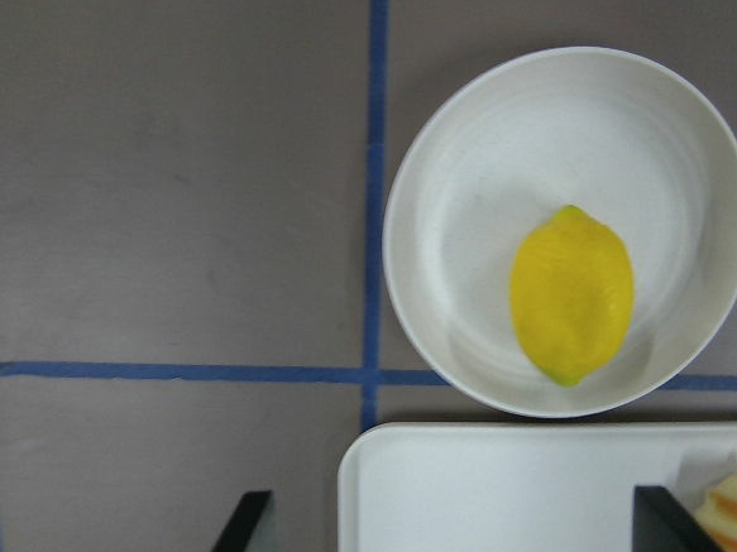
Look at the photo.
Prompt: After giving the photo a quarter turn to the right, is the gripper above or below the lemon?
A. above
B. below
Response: A. above

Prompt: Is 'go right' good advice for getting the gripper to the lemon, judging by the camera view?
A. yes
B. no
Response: A. yes

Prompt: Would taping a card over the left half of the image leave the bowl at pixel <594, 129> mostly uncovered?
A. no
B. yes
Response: B. yes

